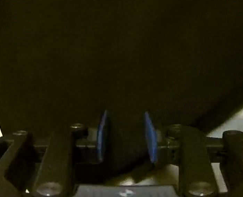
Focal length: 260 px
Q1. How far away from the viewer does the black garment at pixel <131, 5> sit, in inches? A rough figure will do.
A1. It's about 7 inches away.

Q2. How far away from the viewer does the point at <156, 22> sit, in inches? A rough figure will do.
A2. It's about 7 inches away.

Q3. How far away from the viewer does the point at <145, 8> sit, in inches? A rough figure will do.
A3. It's about 7 inches away.

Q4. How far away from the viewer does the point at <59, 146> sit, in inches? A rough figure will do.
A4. It's about 4 inches away.

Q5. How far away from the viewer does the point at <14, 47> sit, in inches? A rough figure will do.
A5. It's about 7 inches away.

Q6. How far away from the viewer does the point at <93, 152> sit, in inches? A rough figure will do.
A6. It's about 4 inches away.

